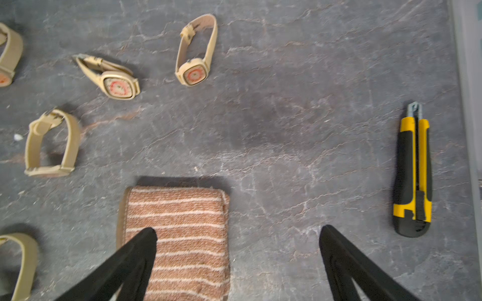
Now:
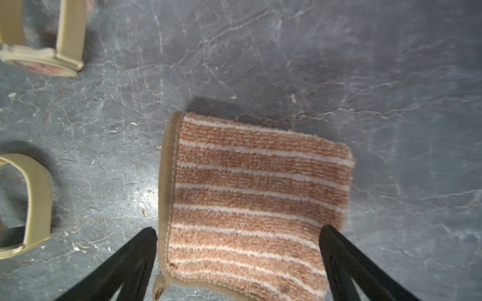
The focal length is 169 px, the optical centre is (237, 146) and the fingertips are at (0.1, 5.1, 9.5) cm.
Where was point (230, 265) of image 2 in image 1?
[165, 283]
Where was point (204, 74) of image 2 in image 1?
[146, 163]
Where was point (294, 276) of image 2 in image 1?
[203, 278]
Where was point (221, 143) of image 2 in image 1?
[152, 200]
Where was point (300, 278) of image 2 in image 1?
[206, 277]
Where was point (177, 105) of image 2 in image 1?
[130, 182]
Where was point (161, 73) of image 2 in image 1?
[121, 166]
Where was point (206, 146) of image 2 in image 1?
[144, 203]
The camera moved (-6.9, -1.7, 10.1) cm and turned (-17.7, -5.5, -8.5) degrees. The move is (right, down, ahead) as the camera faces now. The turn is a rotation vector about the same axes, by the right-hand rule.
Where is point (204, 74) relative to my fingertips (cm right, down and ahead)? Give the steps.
In image 1: (146, 163)
Lens distortion: small
Without the rotation = (146, 163) rotated by (17.7, 5.5, 8.5) degrees = (166, 98)
Disparity in x = 166 − 204 = -38 px
Pixels from centre = 166 − 237 = -71 px
Depth = (focal length × move right − pixels from centre × move ahead) / disparity = (169 × (-6.9) − (-71) × 10.1) / (-38) = (-1166.1 − (-717.1)) / (-38) = -449 / (-38) = 11.8 cm
Right of the camera ≈ -2.3 cm
Down from the camera ≈ -4.7 cm
Offset = (right, down, depth) − fingertips = (-2.3, -4.7, 11.8) − (0.1, 5.1, 9.5) = (-2.4, -9.8, 2.3) cm
Would the fingertips close on that exact spot? no
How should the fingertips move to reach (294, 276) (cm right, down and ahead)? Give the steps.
In image 1: (203, 278)
Lens distortion: small
Without the rotation = (203, 278) rotated by (17.7, 5.5, 8.5) degrees = (211, 203)
Disparity in x = 211 − 294 = -83 px
Pixels from centre = 211 − 237 = -26 px
Depth = (focal length × move right − pixels from centre × move ahead) / disparity = (169 × (-6.9) − (-26) × 10.1) / (-83) = (-1166.1 − (-262.6)) / (-83) = -903.5 / (-83) = 10.9 cm
Right of the camera ≈ 3.7 cm
Down from the camera ≈ 7.9 cm
Offset = (right, down, depth) − fingertips = (3.7, 7.9, 10.9) − (0.1, 5.1, 9.5) = (3.6, 2.8, 1.4) cm
Would the fingertips close on that exact spot? no
